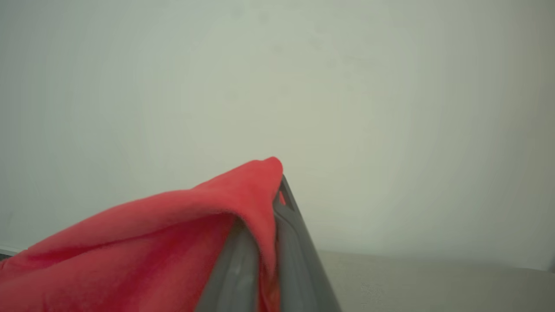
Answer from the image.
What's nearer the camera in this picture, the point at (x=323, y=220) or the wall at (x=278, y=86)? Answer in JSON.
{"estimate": "wall at (x=278, y=86)"}
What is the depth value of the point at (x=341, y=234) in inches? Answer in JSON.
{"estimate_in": 26.4}
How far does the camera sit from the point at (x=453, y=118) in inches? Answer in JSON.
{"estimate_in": 22.3}
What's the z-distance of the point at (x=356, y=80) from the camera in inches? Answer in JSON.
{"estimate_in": 21.4}
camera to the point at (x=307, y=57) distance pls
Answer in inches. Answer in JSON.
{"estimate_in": 20.9}
